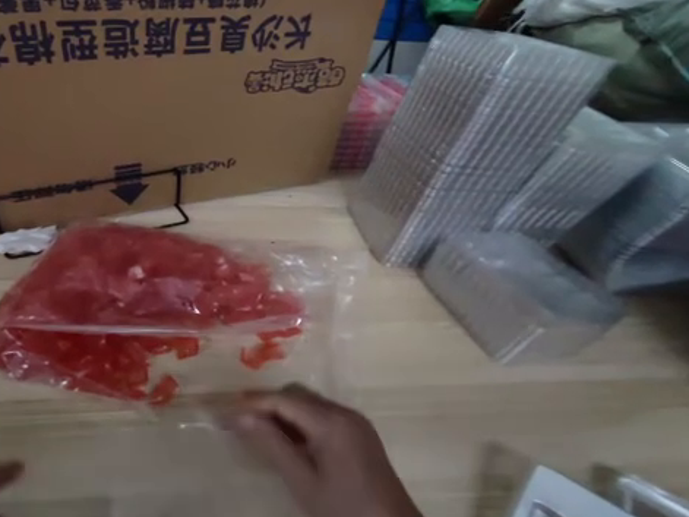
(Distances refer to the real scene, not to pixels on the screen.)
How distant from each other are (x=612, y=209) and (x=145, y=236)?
0.56m

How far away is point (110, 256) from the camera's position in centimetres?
45.9

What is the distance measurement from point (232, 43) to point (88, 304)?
0.39 metres

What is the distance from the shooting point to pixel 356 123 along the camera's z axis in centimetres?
71.8

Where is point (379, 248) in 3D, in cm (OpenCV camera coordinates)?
(4.2, -1.9, 67.1)

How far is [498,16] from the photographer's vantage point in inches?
50.72

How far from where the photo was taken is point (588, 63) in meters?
0.44

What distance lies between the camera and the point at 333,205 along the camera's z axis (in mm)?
732

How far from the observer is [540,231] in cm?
67.9

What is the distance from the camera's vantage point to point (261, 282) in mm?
547

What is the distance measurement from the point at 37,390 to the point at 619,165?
65.1 cm

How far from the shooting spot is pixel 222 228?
0.59 meters

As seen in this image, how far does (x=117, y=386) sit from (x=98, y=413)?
3.0cm

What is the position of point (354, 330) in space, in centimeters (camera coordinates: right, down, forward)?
(0.5, 9.7, 55.8)

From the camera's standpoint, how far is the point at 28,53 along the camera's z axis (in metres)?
0.32

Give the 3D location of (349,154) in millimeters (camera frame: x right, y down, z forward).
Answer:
(14, -224, 773)

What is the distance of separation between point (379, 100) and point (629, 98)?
75.5 centimetres
